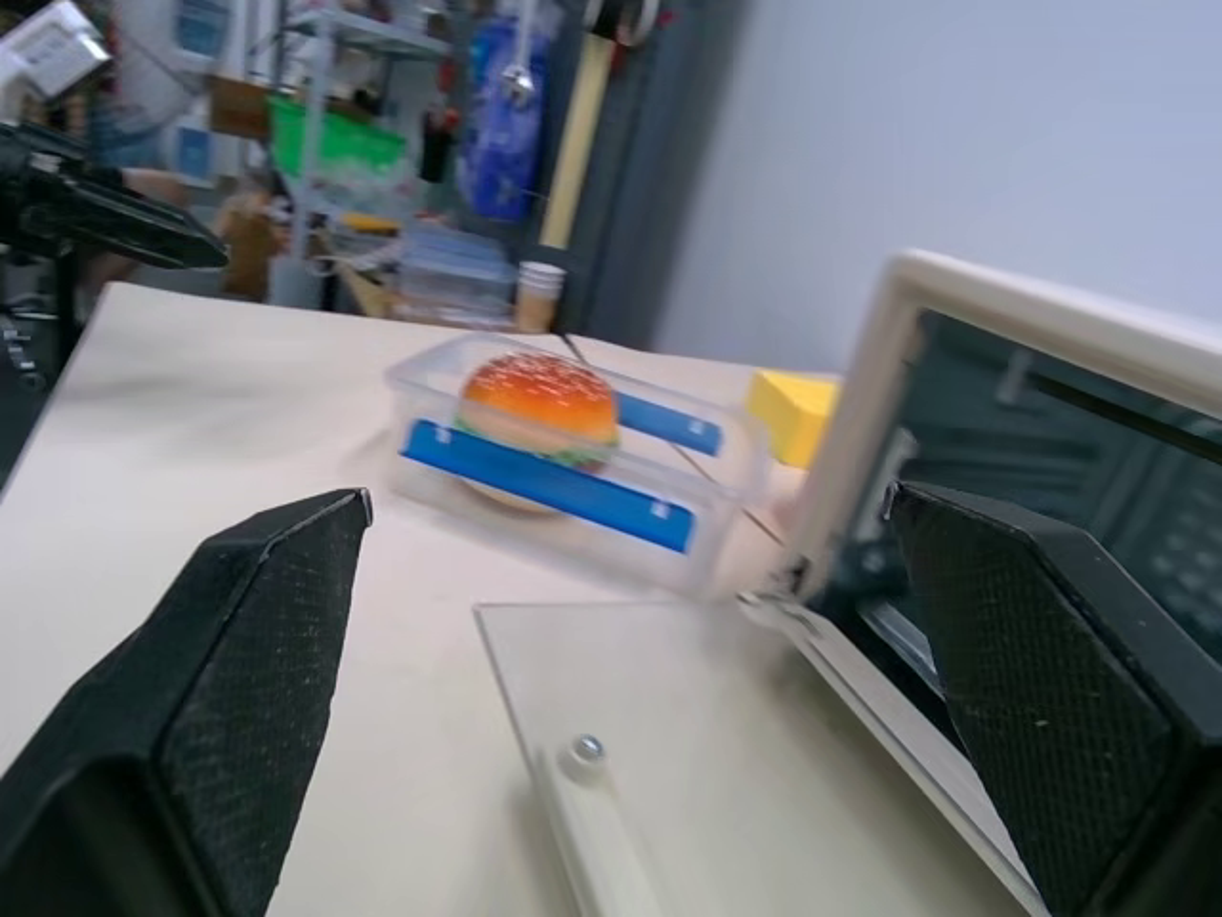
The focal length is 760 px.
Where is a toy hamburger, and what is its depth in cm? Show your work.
Location: (527, 402)
Endpoints: (471, 380), (617, 430)
Apparent span = sqrt((617 - 471)^2 + (430 - 380)^2) = 154 px
Actual span: about 8.7 cm
Depth = focal length * actual span / apparent span = 760 * 8.7 / 154 = 42.9 cm
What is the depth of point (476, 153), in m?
1.18
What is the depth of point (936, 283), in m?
0.28
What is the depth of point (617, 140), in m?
1.00
